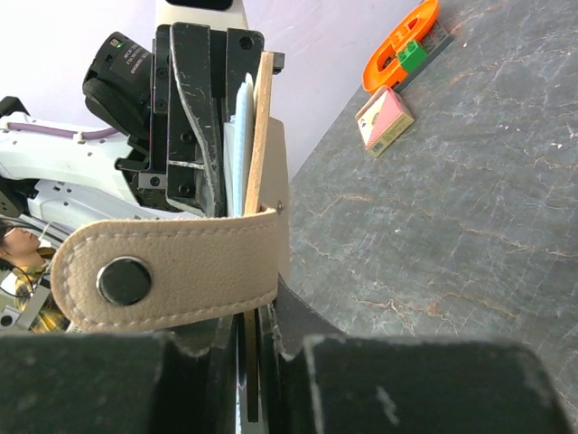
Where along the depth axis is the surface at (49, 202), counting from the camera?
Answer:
About 44.7 cm
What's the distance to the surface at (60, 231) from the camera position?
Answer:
About 74.4 cm
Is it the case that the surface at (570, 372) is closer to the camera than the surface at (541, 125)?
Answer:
Yes
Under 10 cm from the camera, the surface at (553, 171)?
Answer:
No
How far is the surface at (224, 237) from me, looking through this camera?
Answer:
About 8.2 cm
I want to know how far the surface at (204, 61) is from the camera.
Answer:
About 20.7 cm
